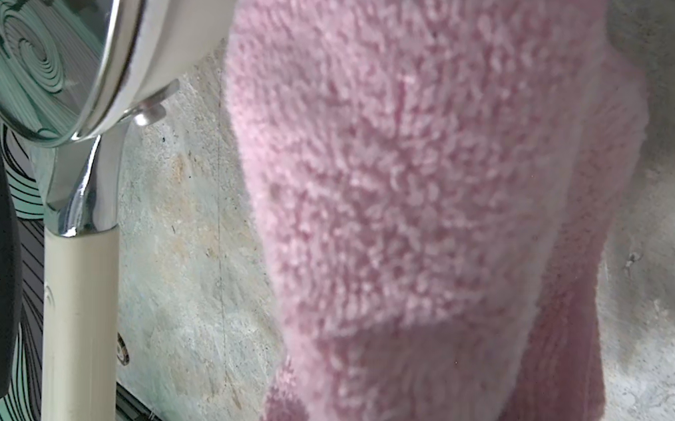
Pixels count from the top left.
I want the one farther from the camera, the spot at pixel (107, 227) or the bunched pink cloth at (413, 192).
The spot at pixel (107, 227), I'd say.
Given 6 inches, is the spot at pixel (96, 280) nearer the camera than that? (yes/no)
no
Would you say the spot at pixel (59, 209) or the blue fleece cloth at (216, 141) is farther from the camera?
The camera can't see the blue fleece cloth from here.
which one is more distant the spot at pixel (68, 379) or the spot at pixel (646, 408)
The spot at pixel (68, 379) is further away.
